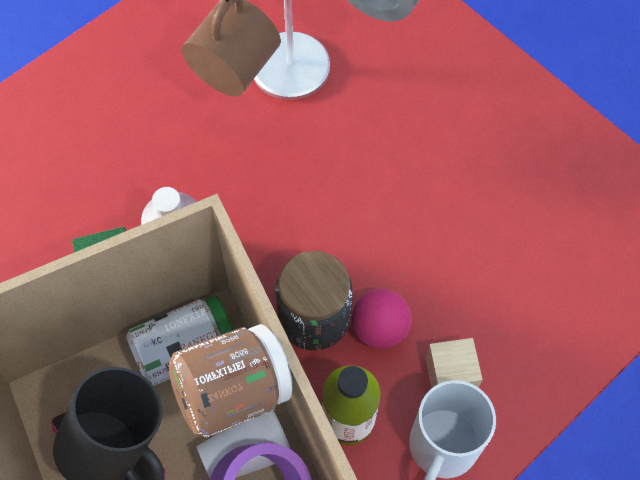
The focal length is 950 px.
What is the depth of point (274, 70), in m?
1.284
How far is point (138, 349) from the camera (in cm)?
105.5
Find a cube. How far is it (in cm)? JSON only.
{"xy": [453, 362], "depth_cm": 107.4}
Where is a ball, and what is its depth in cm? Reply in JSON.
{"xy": [381, 318], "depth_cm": 107.7}
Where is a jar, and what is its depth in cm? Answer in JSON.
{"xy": [230, 379], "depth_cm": 87.0}
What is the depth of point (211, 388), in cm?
86.2
